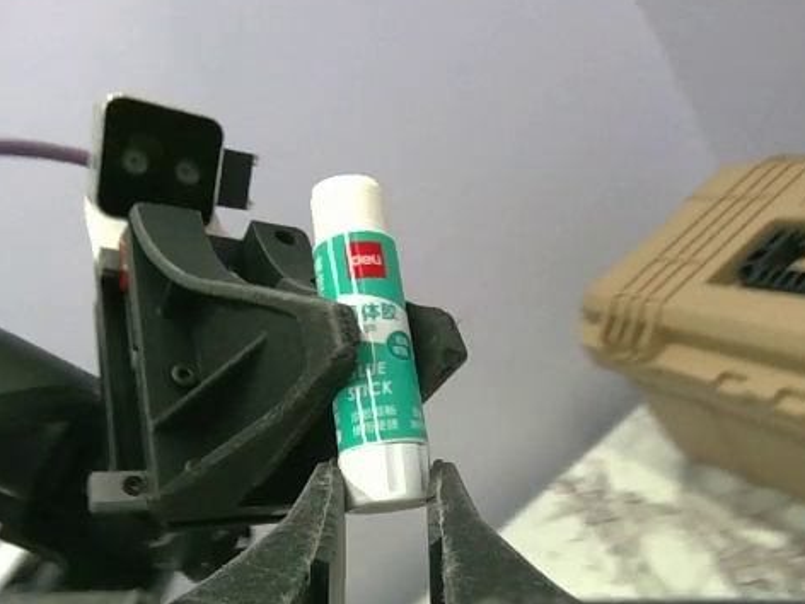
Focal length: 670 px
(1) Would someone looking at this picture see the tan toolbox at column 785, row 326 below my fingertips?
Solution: no
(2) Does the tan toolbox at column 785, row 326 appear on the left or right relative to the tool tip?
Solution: right
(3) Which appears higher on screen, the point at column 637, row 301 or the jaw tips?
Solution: the point at column 637, row 301
